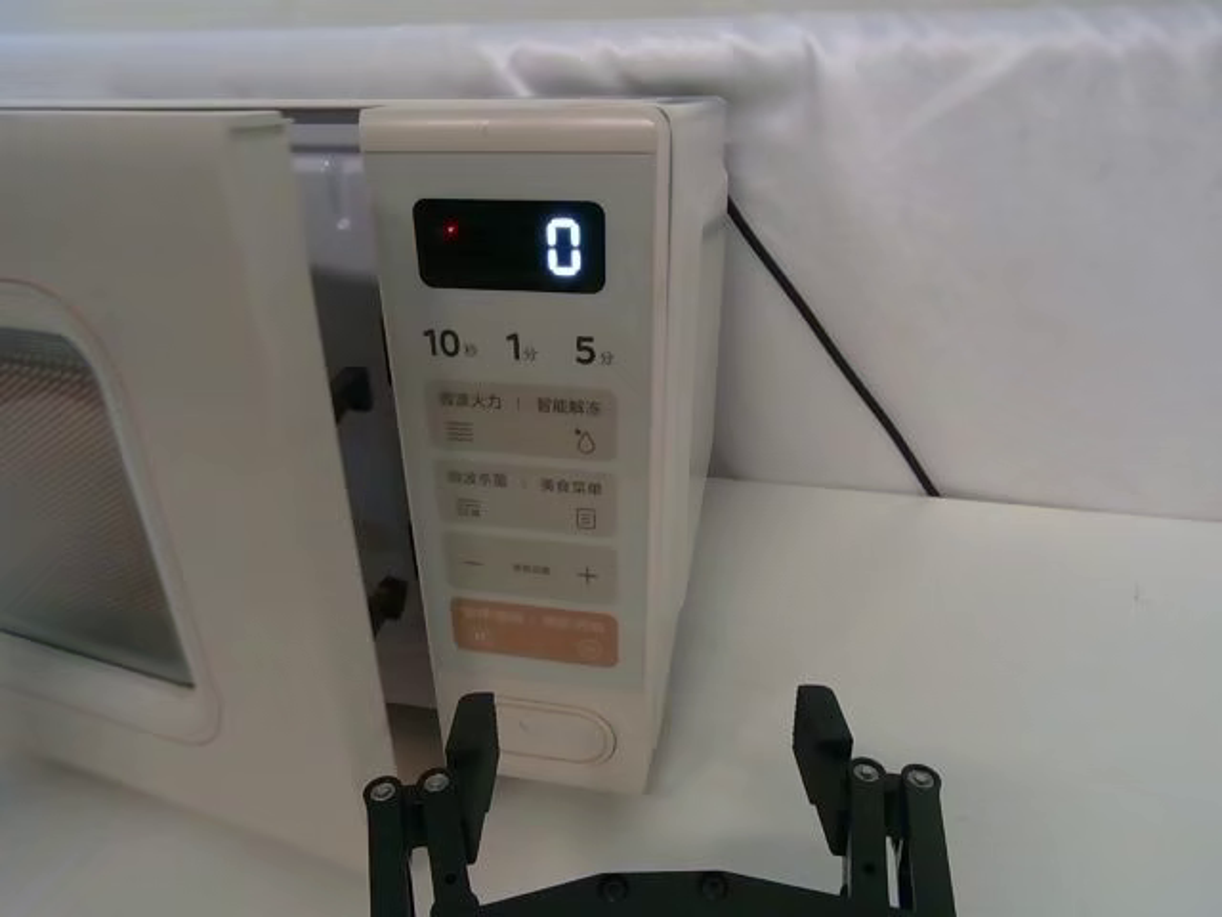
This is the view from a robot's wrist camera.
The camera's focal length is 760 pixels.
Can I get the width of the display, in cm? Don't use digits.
two centimetres
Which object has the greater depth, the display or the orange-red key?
the orange-red key
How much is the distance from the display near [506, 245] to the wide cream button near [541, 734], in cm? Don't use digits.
eighteen centimetres
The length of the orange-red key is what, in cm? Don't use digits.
six centimetres
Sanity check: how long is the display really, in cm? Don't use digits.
five centimetres
